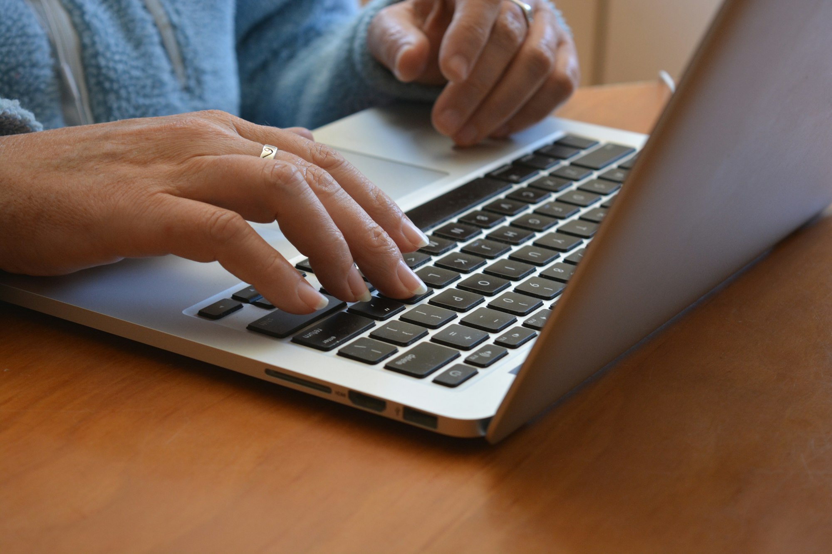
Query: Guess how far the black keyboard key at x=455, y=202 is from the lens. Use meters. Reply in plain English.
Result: In this image, the depth of the black keyboard key at x=455, y=202 is roughly 0.617 meters.
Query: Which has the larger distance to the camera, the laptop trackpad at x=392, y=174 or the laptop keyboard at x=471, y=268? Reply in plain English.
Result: Of the two, the laptop trackpad at x=392, y=174 and the laptop keyboard at x=471, y=268, the farther is the laptop trackpad.
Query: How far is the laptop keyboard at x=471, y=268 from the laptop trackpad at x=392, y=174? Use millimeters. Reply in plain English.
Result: Taking depth into account, the laptop keyboard at x=471, y=268 and the laptop trackpad at x=392, y=174 are 143 millimeters apart.
